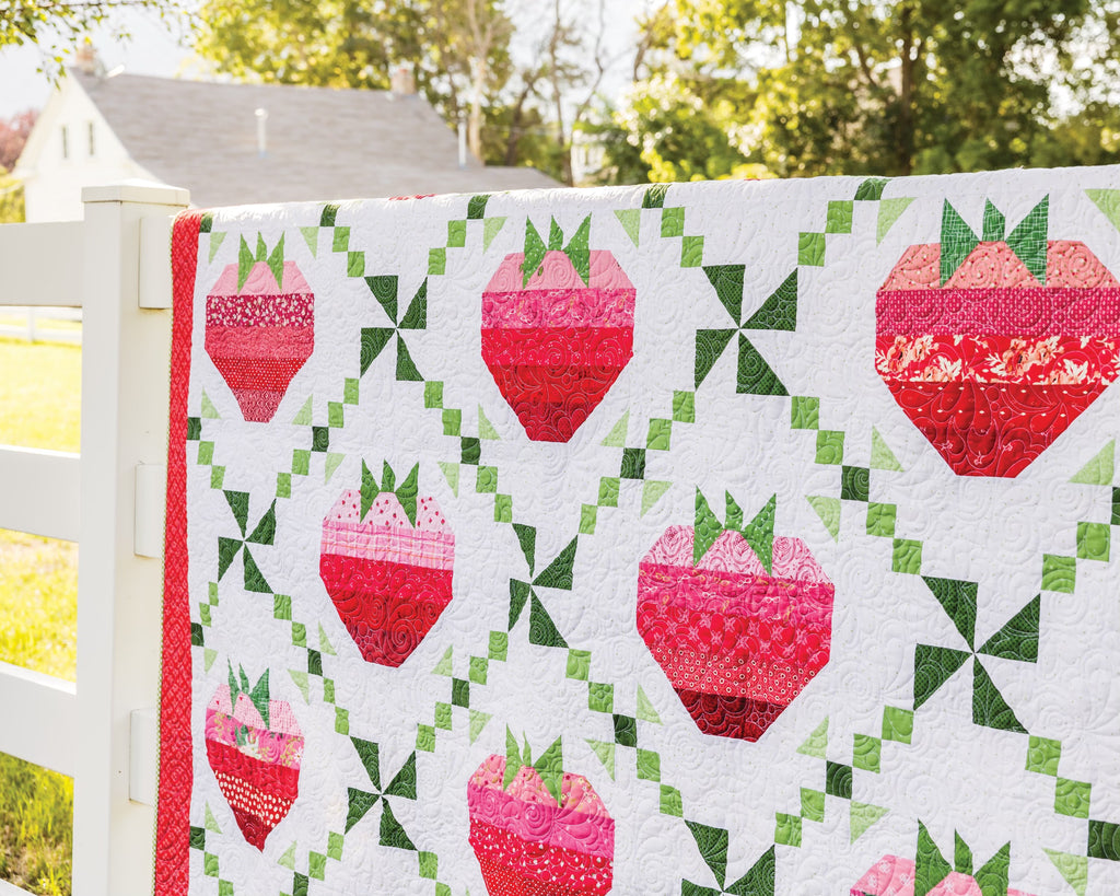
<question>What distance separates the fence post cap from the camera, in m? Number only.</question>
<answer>2.41</answer>
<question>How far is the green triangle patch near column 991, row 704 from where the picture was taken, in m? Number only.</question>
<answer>1.75</answer>
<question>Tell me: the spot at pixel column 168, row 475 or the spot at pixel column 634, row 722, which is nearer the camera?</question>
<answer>spot at pixel column 634, row 722</answer>
